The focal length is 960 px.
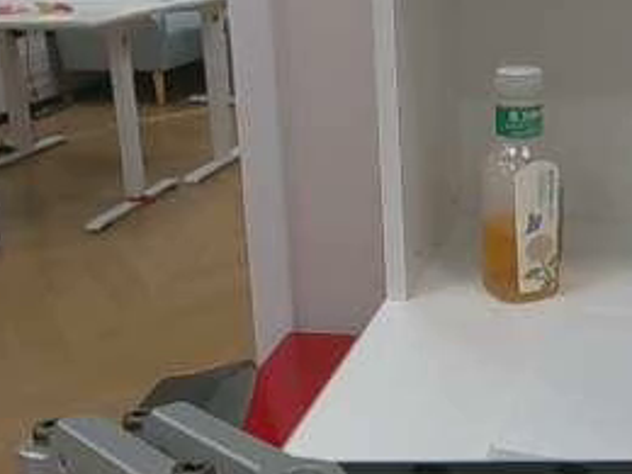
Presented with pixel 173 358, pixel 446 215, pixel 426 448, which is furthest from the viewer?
pixel 173 358

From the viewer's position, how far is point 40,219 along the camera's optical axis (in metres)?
3.32

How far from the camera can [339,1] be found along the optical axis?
0.96m

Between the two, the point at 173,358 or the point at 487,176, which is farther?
the point at 173,358

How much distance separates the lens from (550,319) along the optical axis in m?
0.74

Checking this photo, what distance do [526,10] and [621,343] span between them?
0.37 meters

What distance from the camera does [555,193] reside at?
2.462 ft

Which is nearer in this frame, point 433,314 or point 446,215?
point 433,314

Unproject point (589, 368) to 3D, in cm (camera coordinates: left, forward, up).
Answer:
(-18.8, 64.8, -9.0)

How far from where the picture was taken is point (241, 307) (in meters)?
2.50

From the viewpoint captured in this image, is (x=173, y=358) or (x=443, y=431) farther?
(x=173, y=358)

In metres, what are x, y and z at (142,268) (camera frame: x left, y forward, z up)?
(0.489, 2.841, -0.085)

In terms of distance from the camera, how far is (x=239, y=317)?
8.090ft

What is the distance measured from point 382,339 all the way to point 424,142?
193 mm

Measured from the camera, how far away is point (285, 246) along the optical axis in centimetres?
107.0

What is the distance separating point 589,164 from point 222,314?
5.502ft

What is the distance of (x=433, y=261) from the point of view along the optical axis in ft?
2.85

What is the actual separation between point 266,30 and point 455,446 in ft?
1.79

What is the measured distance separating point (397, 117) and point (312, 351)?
16.22 inches

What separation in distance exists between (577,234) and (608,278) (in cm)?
10.7

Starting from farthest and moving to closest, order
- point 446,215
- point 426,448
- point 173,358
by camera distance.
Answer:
point 173,358
point 446,215
point 426,448

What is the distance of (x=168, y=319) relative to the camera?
2.50 m

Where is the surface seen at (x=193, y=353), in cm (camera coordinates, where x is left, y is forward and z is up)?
(27.6, 229.5, -26.6)
